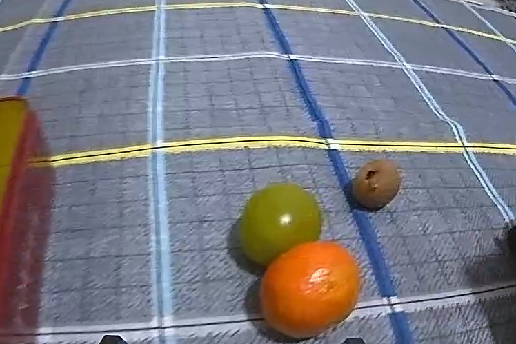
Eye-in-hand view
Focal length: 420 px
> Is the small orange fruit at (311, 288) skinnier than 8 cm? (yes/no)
yes
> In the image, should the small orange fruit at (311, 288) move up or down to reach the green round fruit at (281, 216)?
up
